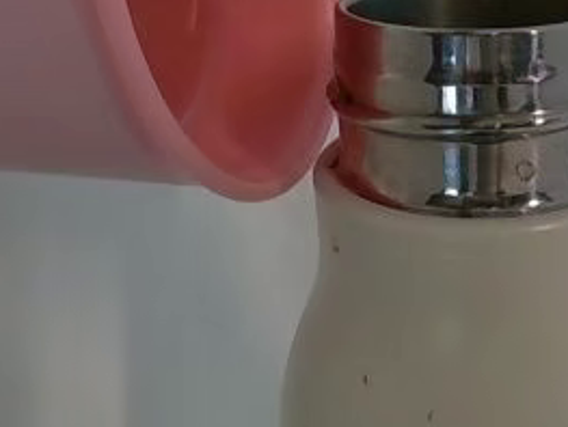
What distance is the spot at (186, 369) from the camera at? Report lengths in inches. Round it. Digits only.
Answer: 10
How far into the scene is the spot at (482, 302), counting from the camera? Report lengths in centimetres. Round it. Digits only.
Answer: 11
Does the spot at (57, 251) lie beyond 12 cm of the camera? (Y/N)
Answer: Y.
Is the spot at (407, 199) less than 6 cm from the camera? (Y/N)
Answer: N.
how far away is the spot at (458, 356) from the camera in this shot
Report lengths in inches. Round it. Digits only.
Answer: 4
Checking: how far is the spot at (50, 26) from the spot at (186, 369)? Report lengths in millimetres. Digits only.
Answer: 168
